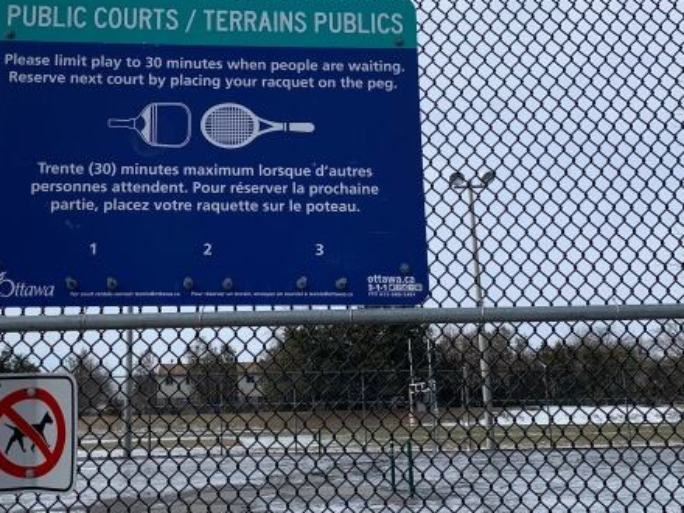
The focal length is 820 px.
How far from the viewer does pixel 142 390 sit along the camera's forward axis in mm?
2905

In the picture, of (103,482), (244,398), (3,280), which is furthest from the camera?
(103,482)

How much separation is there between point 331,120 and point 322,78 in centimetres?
16

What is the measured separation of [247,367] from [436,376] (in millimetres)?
874

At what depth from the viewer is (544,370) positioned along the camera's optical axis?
365 cm

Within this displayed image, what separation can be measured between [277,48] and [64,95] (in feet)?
2.55

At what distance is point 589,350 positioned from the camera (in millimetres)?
3643

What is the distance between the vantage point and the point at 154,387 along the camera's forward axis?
295 centimetres

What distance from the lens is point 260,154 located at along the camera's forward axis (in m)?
2.85

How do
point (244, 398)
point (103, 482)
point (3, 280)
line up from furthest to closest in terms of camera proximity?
1. point (103, 482)
2. point (244, 398)
3. point (3, 280)

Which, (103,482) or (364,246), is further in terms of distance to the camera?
(103,482)

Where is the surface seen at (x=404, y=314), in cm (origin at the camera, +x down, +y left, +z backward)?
(19, -21, -282)

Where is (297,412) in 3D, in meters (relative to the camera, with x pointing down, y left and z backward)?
(0.63, 0.18, -3.33)

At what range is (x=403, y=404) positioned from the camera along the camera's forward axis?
407cm

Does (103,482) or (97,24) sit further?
(103,482)

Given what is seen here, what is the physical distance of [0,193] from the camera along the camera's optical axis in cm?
268

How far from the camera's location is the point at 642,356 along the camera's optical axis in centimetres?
355

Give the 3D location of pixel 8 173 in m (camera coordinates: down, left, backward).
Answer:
(-0.28, 1.14, -2.70)

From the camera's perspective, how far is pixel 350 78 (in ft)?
9.77

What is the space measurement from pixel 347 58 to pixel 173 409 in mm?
1445

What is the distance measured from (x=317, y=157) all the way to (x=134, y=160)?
644 mm

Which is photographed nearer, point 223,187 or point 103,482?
point 223,187

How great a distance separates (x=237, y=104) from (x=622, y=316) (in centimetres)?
153
